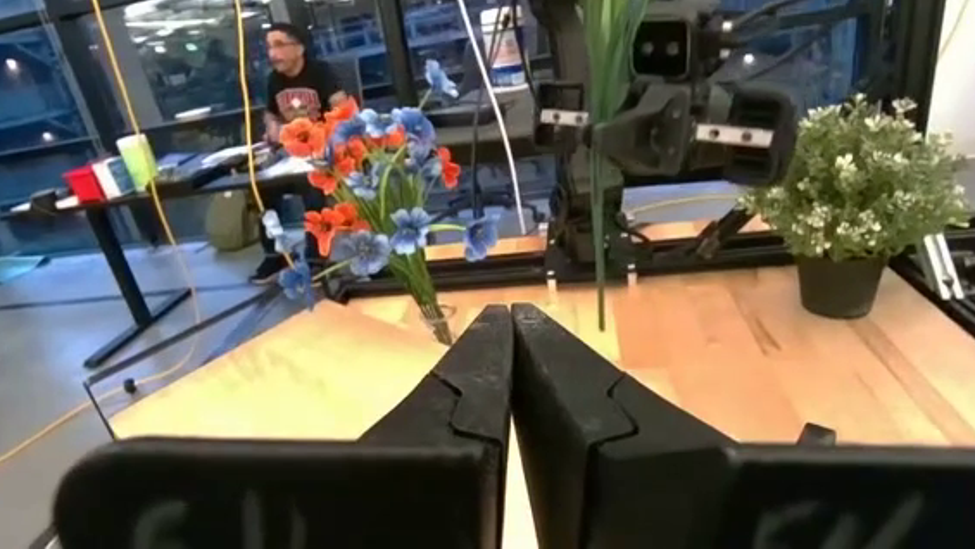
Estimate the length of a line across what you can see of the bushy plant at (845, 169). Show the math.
True size ≈ 15.7 cm
Edges: (819, 109), (885, 258)
Apparent size = √((885 − 819)² + (258 − 109)²) = 163 px
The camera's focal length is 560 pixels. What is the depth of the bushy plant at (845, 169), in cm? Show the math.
Depth = focal length × true size ÷ apparent size = 560 × 15.7 ÷ 163 = 53.9 cm
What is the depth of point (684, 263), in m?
0.746
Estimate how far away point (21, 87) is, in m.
3.516
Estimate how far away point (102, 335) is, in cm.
277.4
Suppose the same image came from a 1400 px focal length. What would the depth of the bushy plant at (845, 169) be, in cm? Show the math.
Depth = focal length × true size ÷ apparent size = 1400 × 15.7 ÷ 163 = 134.8 cm
